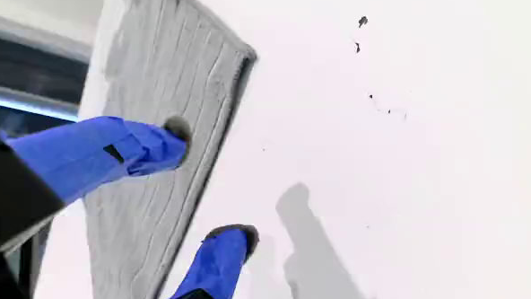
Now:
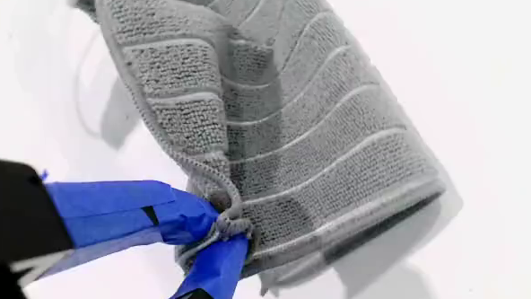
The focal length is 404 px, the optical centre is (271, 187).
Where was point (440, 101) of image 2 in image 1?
out of view
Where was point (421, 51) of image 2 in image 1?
out of view
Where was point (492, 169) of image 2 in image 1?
[266, 4]
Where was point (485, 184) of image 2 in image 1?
[262, 20]
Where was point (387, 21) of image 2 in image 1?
out of view
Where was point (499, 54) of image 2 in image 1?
out of view
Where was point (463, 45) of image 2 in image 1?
out of view
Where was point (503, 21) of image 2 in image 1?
out of view
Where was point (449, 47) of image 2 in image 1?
out of view
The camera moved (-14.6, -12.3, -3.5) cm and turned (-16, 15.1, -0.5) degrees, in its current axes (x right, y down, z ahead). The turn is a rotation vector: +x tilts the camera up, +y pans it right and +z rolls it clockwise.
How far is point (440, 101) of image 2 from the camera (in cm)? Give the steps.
In image 1: out of view, so can't triangulate
Depth ≈ 19.5 cm
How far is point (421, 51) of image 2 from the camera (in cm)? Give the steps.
In image 1: out of view, so can't triangulate
Depth ≈ 20.1 cm
